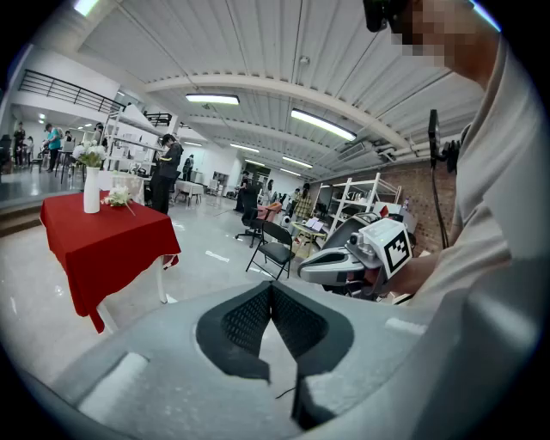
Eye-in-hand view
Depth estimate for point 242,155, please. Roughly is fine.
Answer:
5.0 m
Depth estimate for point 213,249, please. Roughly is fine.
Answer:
2.0 m
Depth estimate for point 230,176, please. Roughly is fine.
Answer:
5.1 m
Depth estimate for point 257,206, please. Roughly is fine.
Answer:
2.9 m
